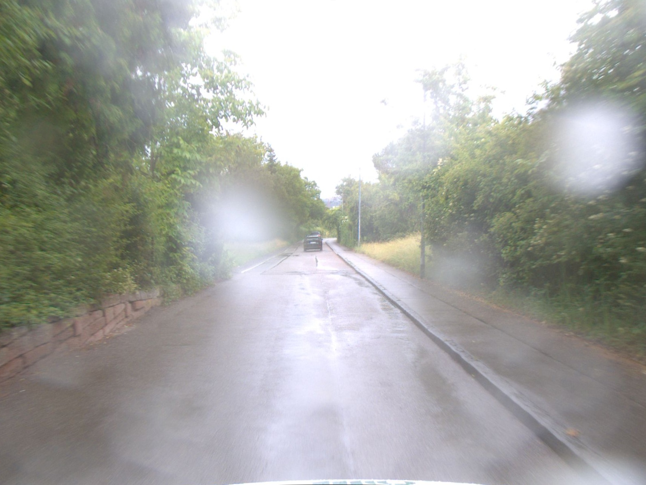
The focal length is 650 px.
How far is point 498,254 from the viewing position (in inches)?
542

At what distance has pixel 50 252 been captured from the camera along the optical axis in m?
7.47

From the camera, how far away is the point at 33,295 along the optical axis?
6.94 meters

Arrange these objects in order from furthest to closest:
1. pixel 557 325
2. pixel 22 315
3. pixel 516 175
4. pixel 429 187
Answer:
1. pixel 429 187
2. pixel 516 175
3. pixel 557 325
4. pixel 22 315

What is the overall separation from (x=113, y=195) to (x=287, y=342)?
3238mm

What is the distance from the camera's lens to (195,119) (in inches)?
634

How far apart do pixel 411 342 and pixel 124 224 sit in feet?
15.2

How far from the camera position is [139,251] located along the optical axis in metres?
12.1

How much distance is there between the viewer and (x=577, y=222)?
891cm

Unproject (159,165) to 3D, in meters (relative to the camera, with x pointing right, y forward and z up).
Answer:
(-4.51, 18.02, 2.03)

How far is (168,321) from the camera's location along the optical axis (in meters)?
11.6

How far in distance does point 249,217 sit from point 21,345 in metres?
64.0

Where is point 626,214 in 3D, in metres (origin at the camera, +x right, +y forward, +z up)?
(3.31, 7.07, 0.29)

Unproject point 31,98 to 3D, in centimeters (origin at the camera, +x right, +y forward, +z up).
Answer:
(-361, 811, 169)

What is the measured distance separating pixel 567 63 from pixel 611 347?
145 inches

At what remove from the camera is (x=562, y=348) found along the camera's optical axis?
8104mm

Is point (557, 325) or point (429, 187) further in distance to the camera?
point (429, 187)

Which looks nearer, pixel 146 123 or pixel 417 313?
pixel 146 123

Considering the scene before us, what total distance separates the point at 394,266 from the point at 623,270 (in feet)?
66.8

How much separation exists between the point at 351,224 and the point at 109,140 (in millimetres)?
51499

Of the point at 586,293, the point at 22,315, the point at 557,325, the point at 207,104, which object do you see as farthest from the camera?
the point at 207,104

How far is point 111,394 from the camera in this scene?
6.50 meters

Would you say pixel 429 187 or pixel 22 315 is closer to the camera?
pixel 22 315
